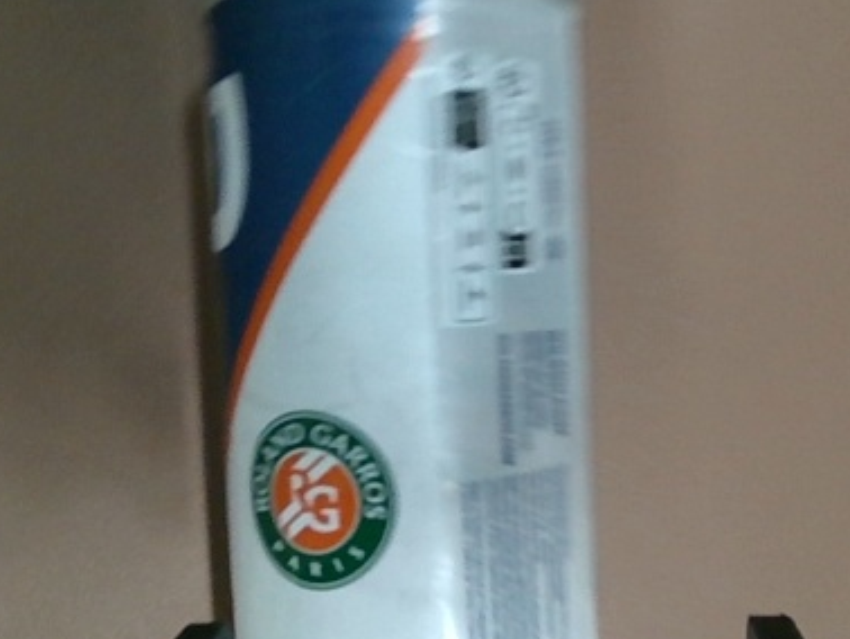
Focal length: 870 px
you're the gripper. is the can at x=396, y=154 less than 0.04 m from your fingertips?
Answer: no
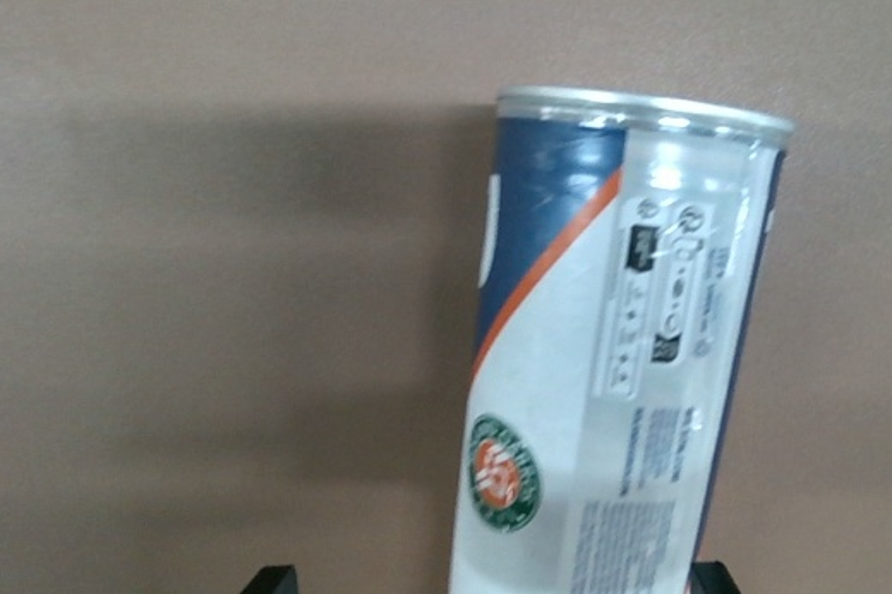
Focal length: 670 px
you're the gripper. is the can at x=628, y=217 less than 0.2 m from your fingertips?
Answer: yes
